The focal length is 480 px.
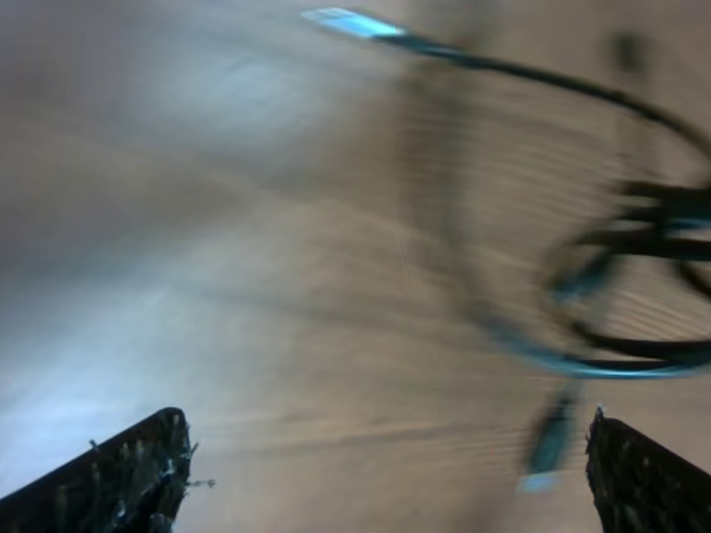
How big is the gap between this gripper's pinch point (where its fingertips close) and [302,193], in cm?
23.9

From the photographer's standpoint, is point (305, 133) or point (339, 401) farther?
point (339, 401)

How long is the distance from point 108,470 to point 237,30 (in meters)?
0.257

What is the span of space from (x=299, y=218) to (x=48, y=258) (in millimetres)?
141

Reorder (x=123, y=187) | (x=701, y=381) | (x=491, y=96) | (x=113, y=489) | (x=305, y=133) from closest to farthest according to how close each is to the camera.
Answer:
(x=113, y=489) → (x=123, y=187) → (x=305, y=133) → (x=491, y=96) → (x=701, y=381)

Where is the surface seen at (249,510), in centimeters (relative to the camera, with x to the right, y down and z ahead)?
(-8.2, 19.1, 38.3)

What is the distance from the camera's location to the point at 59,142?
260mm

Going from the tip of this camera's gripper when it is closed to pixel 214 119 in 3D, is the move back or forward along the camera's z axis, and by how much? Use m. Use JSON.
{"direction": "forward", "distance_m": 0.187}

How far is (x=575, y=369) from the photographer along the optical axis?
1.578 ft

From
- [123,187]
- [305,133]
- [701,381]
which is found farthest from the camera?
[701,381]

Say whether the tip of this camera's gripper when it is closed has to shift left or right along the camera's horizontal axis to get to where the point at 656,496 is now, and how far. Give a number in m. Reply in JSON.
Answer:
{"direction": "right", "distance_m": 0.038}

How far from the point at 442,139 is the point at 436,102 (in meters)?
0.026

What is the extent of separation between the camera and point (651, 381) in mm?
543

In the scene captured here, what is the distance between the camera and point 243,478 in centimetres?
37.2

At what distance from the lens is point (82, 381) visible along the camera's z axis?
304 mm

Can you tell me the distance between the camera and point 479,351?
1.382 feet

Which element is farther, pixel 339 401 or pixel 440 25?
pixel 339 401

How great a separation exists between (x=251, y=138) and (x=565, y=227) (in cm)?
27.6

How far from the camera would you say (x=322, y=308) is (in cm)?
34.9

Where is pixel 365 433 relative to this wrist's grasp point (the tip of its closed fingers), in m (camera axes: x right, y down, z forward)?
(0.001, 0.105, 0.307)

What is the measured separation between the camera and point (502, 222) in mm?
384

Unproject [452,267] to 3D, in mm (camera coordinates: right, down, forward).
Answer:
(78, 1, 380)

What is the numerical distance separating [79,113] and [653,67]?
42.8 cm

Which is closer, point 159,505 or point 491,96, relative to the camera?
point 159,505

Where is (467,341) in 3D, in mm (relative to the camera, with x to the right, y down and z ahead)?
(98, 65, 412)

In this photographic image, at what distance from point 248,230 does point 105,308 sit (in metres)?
0.093

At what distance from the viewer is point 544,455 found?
510 mm
